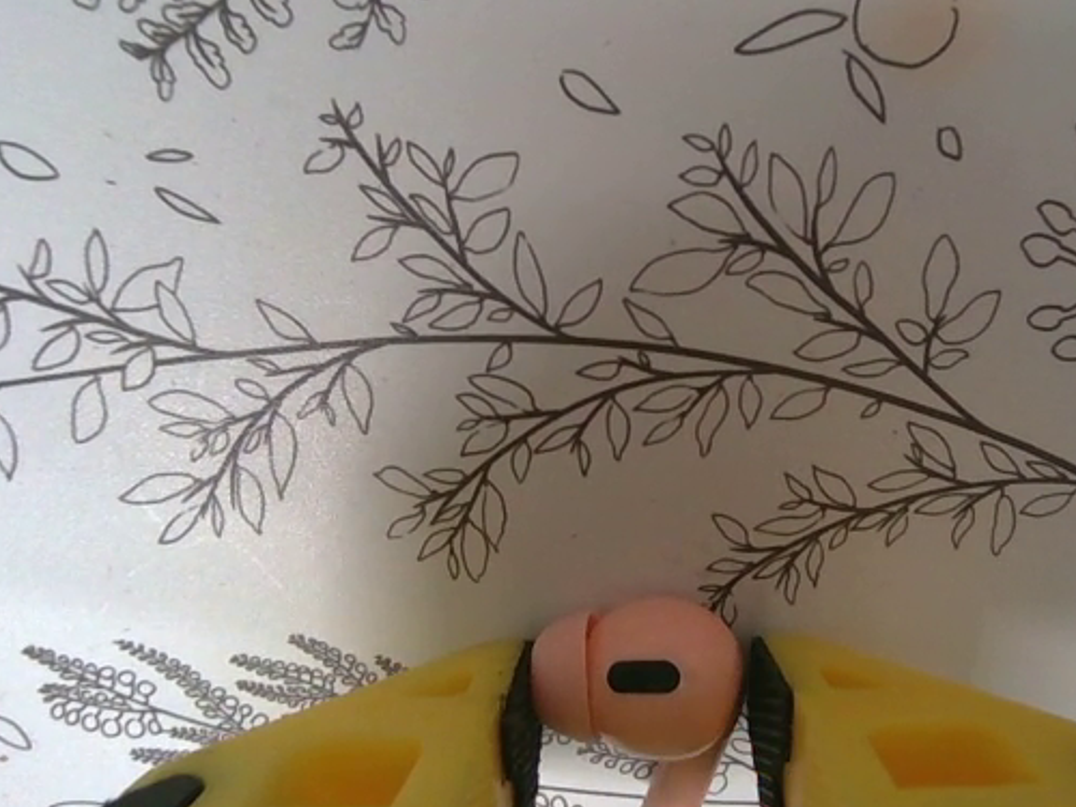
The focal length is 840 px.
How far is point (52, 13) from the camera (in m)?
0.070
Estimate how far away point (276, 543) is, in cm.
8.7
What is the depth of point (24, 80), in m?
0.071
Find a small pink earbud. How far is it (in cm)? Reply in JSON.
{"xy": [642, 674], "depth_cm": 8.5}
